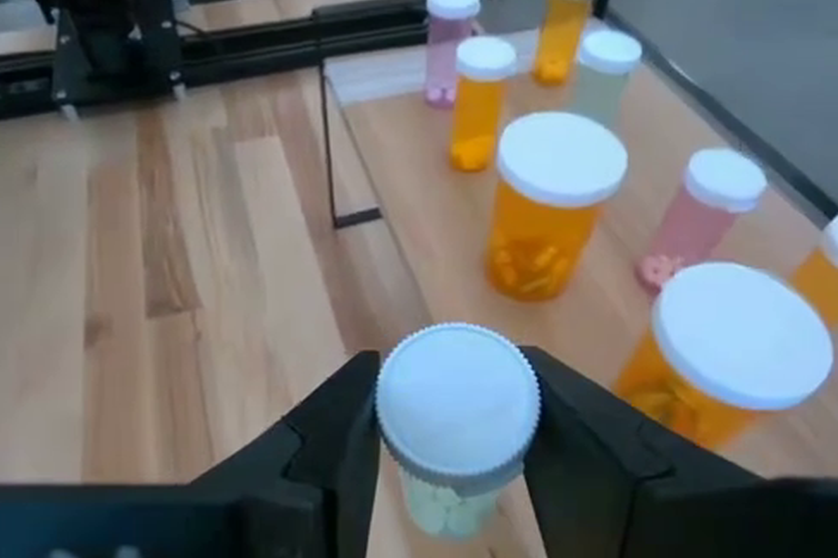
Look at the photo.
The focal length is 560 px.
Q: Give your best guess for how wide the small orange bottle at pixel (484, 52) is. Give it in cm. No need to be exact. Answer in JSON.
A: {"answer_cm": 2}
Q: From this photo, how wide is the white cap at pixel (561, 154), in cm? No need to be exact. Answer in JSON.
A: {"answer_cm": 4}
Q: Distance from camera: which is greater, the pink bottle at pixel (721, 188) or the small orange bottle at pixel (484, 52)? Answer in JSON.
A: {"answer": "small orange bottle"}
Q: Please, the length of the small orange bottle at pixel (484, 52), in cm? No need to be exact. Answer in JSON.
A: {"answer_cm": 6}
